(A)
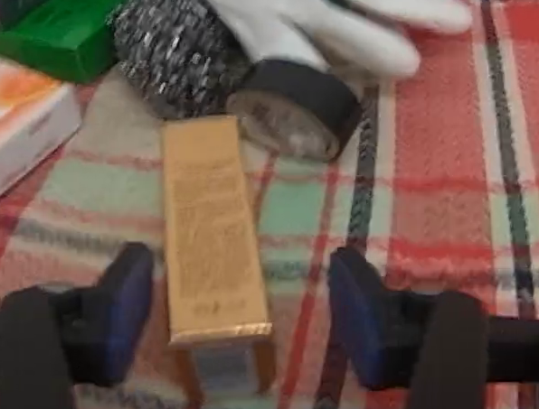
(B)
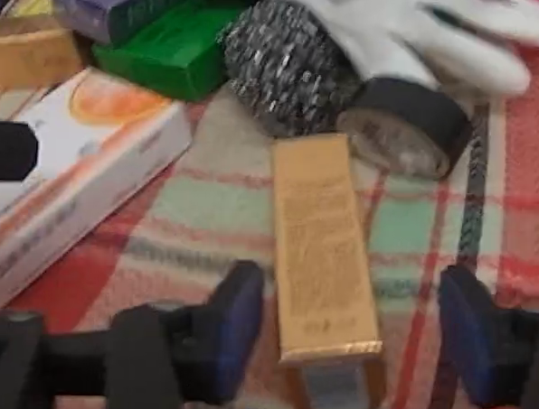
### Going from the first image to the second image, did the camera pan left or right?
Left.

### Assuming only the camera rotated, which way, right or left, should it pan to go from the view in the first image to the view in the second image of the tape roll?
Left.

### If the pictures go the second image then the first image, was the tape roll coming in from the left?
No.

